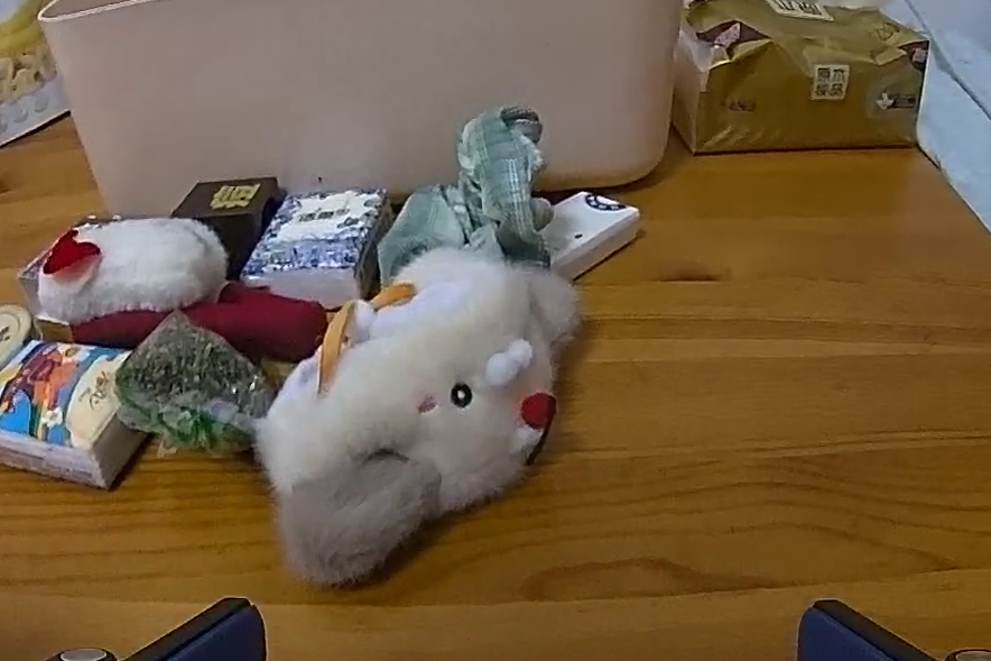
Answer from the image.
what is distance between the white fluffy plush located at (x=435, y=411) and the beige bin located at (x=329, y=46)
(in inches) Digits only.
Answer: 6.8
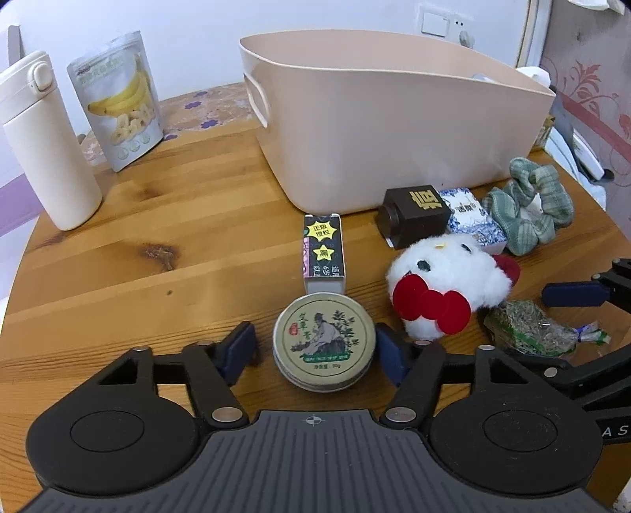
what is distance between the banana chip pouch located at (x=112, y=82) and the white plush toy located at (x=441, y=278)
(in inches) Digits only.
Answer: 14.3
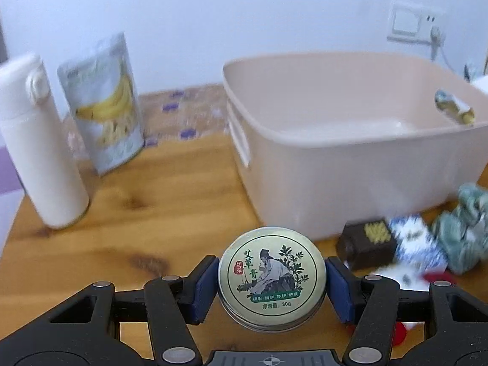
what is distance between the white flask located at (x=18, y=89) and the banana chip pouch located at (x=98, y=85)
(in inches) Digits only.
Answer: 5.3
